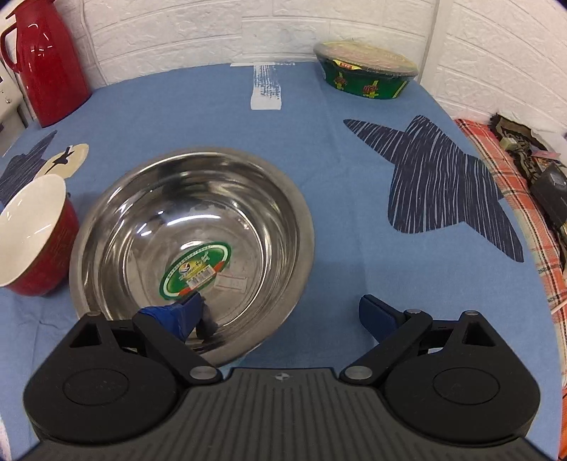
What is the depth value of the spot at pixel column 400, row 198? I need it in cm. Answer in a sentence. The camera sees the spot at pixel column 400, row 198 at a depth of 21.4 centimetres.
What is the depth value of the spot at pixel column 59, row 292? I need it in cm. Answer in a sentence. The camera sees the spot at pixel column 59, row 292 at a depth of 15.4 centimetres.
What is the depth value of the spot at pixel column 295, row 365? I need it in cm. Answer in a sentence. The camera sees the spot at pixel column 295, row 365 at a depth of 13.8 centimetres.
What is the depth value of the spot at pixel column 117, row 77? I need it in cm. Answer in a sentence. The camera sees the spot at pixel column 117, row 77 at a depth of 41.0 centimetres.
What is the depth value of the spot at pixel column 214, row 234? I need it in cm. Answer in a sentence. The camera sees the spot at pixel column 214, row 234 at a depth of 16.6 centimetres.
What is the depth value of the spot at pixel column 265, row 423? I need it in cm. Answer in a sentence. The camera sees the spot at pixel column 265, row 423 at a depth of 4.1 centimetres.
